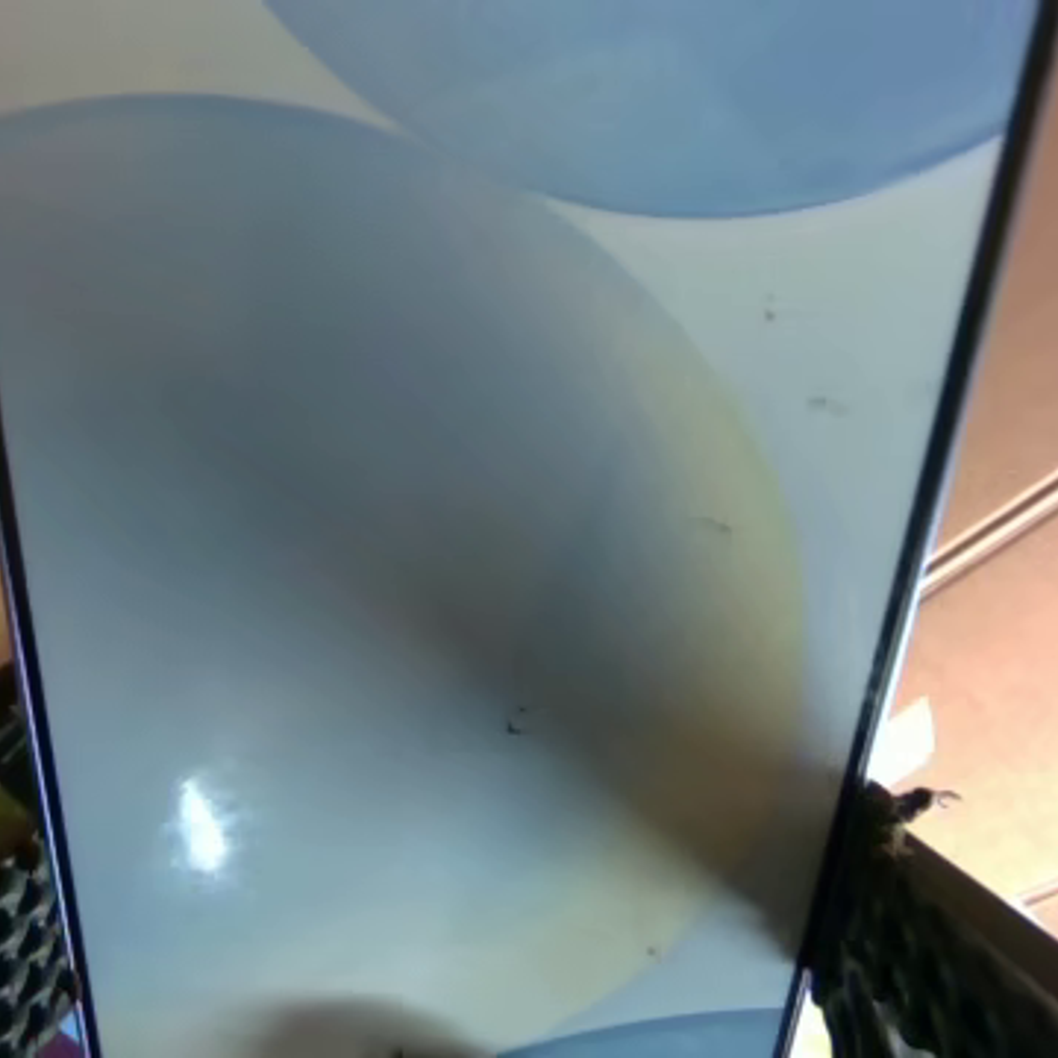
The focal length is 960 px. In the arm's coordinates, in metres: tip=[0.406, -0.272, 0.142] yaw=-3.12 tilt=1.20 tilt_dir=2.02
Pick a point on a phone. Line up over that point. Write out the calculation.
Phone: pixel (477, 289)
Where the gripper would land: (395, 868)
Gap right in the picture ≈ 0.040 m
Gap up in the picture ≈ 0.032 m
Picture right, in the arm's axes = (cos(yaw), sin(yaw)) = (cos(-3.12), sin(-3.12)) = (-1.000, -0.022)
Picture up, in the arm's axes = (-sin(yaw), cos(yaw)) = (0.022, -1.000)
Move = gap right × picture right + gap up × picture up = 0.040 × (-1.000, -0.022) + 0.032 × (0.022, -1.000) = (-0.039, -0.033) m
Goal = tip + move = (0.406, -0.272) + (-0.039, -0.033) = (0.367, -0.305) m
Distance to move = √((-0.039)² + (-0.033)²) = 0.051 m
Lined up to begin with (within 0.02 m)? 0.051 ≥ 0.02, so no
